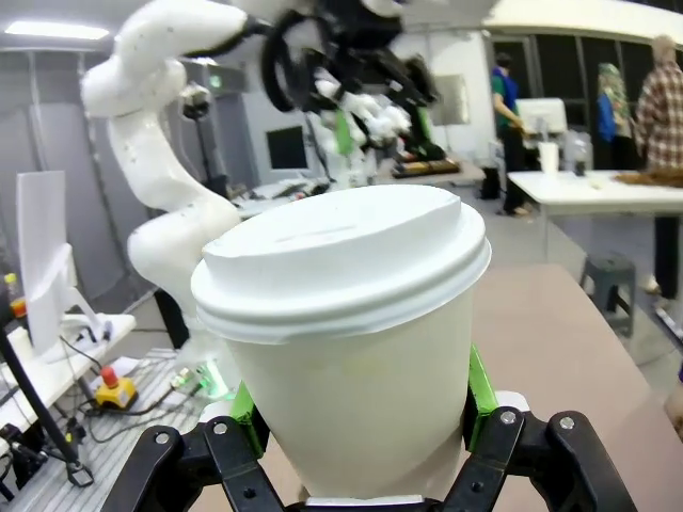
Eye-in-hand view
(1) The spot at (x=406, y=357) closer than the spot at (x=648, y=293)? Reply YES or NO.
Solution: YES
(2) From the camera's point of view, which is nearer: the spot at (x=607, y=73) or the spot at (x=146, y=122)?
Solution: the spot at (x=146, y=122)
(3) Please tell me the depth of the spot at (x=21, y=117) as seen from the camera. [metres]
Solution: 2.2m
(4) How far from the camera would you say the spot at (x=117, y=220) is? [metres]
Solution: 3.5m
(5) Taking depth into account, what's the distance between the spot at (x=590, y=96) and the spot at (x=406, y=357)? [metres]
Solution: 6.9m
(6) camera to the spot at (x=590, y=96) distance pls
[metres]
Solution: 4.9m
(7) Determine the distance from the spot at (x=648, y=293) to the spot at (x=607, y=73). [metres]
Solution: 2.6m
